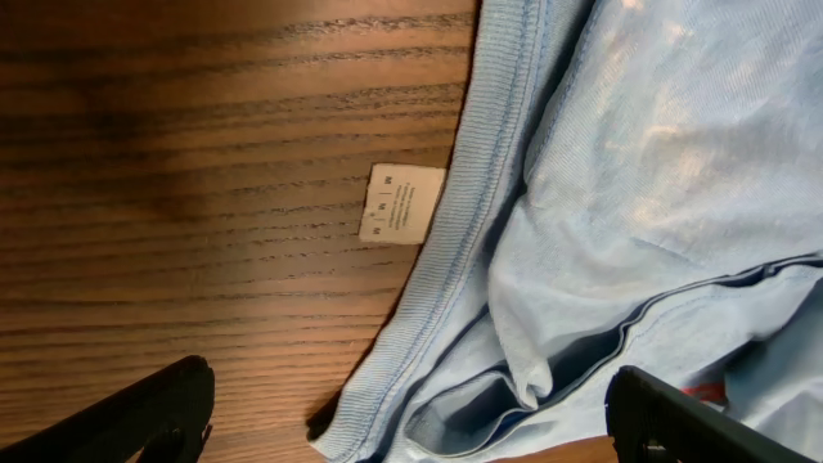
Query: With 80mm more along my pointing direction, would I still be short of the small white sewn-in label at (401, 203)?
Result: no
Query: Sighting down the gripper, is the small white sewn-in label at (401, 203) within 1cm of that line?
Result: no
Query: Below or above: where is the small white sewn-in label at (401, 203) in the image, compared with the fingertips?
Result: above
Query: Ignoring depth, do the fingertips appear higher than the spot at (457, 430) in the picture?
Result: yes
